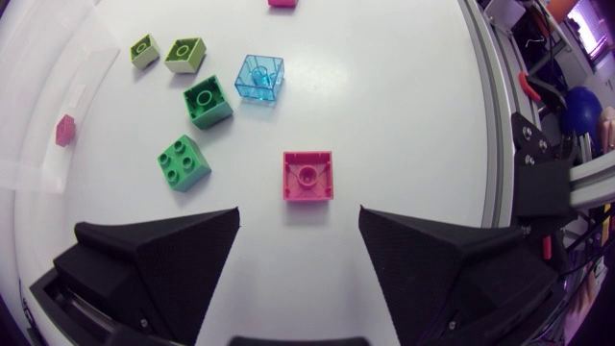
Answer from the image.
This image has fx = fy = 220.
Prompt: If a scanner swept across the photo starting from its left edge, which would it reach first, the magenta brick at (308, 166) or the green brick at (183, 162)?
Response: The green brick.

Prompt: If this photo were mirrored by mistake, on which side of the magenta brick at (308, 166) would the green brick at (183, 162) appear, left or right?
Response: Right.

